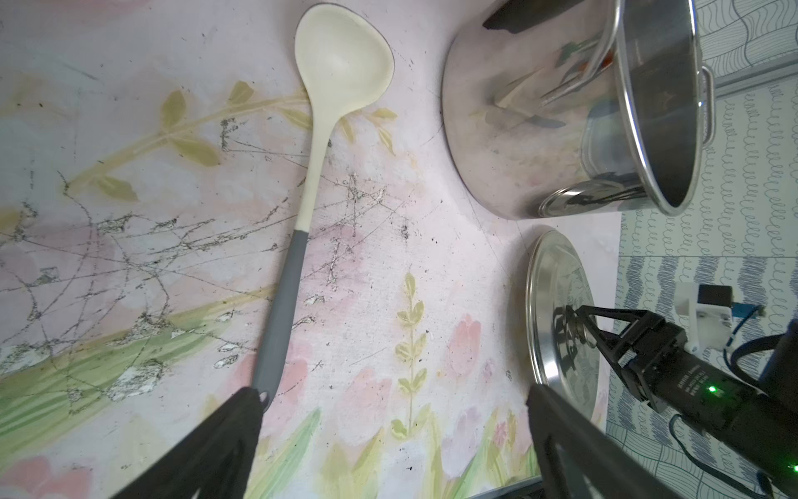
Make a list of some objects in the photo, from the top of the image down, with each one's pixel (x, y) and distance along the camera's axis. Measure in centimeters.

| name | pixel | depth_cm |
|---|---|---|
| white ladle | [344, 64] | 24.3 |
| stainless steel pot | [550, 108] | 22.1 |

